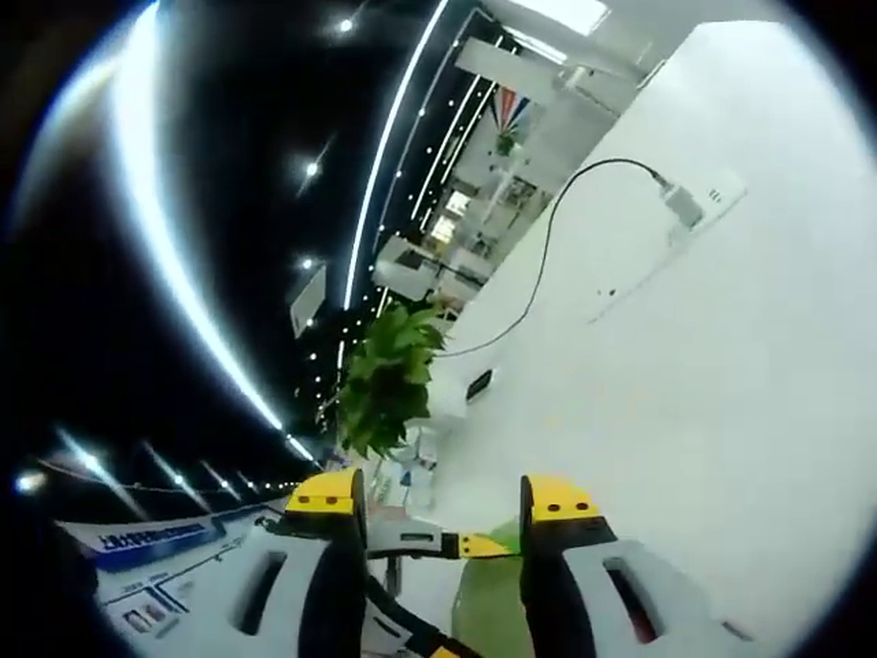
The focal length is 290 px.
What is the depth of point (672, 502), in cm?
14.7
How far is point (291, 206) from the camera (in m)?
2.624
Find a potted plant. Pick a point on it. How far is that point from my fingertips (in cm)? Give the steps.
Where the fingertips would meet: at (480, 457), depth ≈ 12.8 cm
Potted plant: at (391, 377), depth ≈ 57.6 cm
Forward = object depth - fingertip depth = 57.6 - 12.8 = 44.8 cm
Right of the fingertips ≈ -14.3 cm
Down from the fingertips ≈ 2.3 cm
Straight-line distance = √(forward² + right² + down²) = √(44.8² + (-14.3)² + 2.3²) = 47.1 cm
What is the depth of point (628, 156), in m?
0.434
